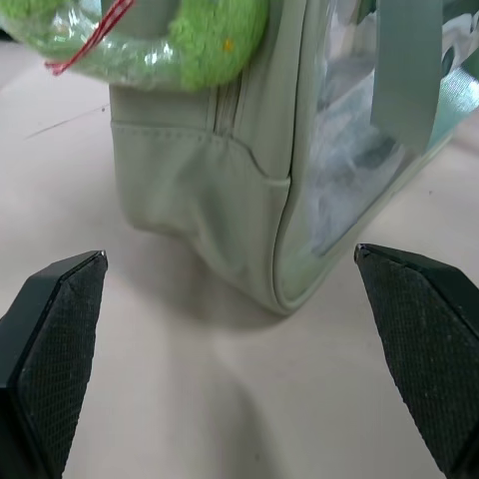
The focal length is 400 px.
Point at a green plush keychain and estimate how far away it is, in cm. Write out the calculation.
Position in the image: (214, 37)
Opposite edges: (28, 45), (257, 45)
Span in the image = 257 - 28 = 229 px
Real span ~ 6.6 cm
Distance from the camera = focal length * real span / span in the image = 400 * 6.6 / 229 = 11.5 cm
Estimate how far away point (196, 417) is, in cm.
14.3
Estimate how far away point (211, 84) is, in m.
0.12
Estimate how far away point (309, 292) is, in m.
0.18
